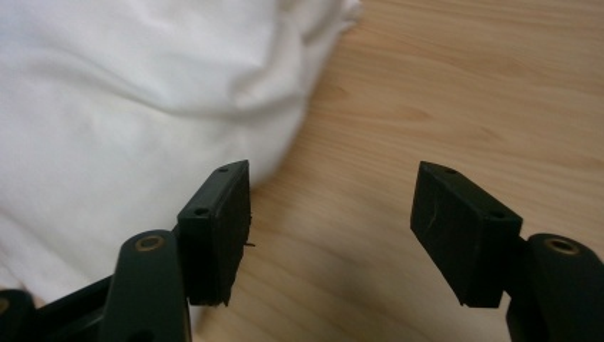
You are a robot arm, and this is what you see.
lens-to-pixel 475,161 distance (m)	0.156
pixel 509,163 depth (m)	0.154
range offset pixel 416,138 behind pixel 315,238 (m)	0.026
pixel 429,44 → pixel 416,138 length (m)	0.086
Euclidean distance pixel 315,238 to pixel 477,181 (m)	0.084
pixel 477,181 or pixel 440,89 farther away	pixel 440,89
pixel 429,44 depth value (m)	0.210
